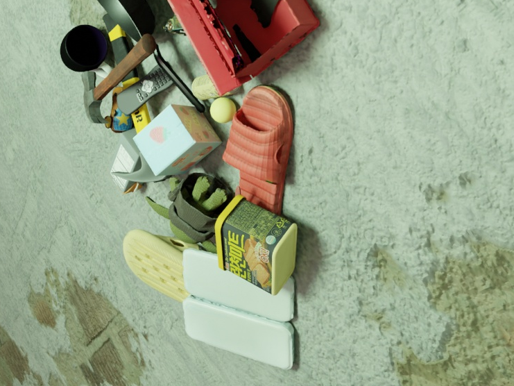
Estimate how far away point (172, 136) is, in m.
0.99
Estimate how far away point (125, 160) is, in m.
1.22
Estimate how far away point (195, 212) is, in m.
1.04
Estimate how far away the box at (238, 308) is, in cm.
107.4
